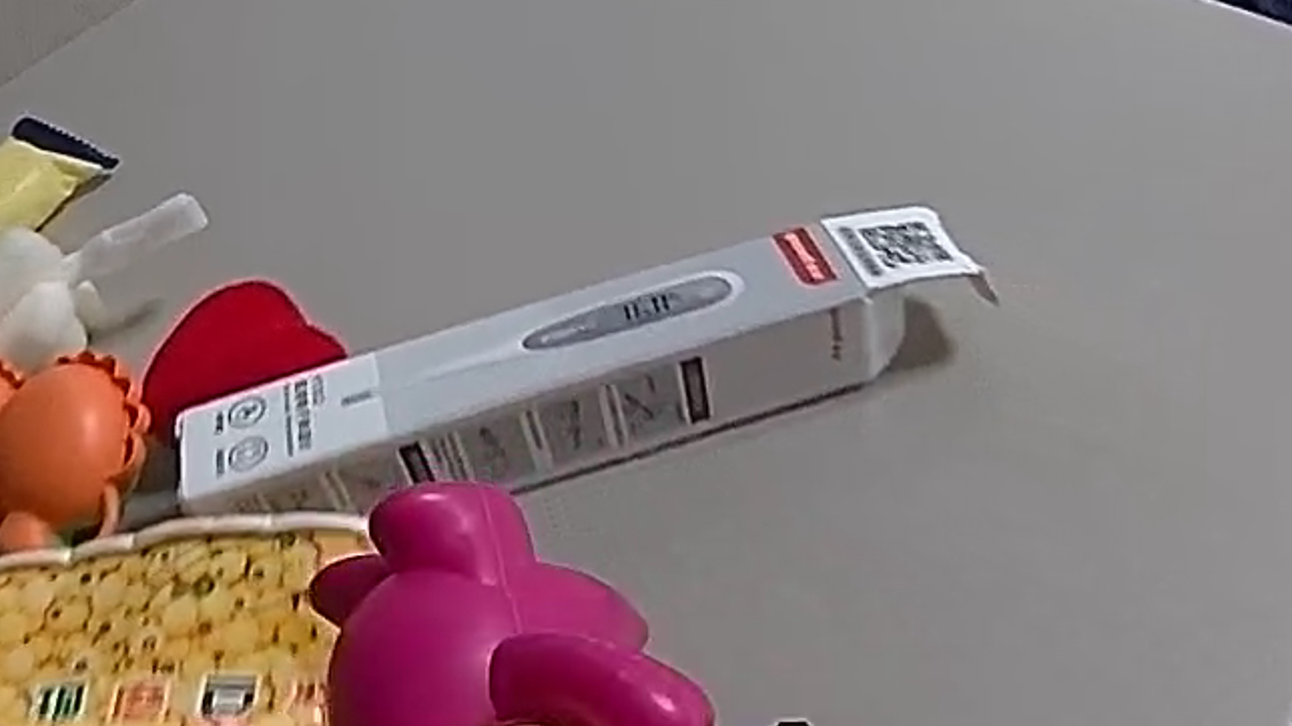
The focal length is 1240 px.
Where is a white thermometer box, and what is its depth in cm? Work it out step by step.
Position in the image: (614, 372)
Endpoints: (179, 500), (975, 263)
Size in the image = sqrt((975 - 179)^2 + (500 - 263)^2) = 831 px
Actual size ≈ 16.4 cm
Distance = focal length * actual size / size in the image = 1240 * 16.4 / 831 = 24.5 cm
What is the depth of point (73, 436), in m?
0.25
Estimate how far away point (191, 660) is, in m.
0.22
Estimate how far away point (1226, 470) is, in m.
0.22
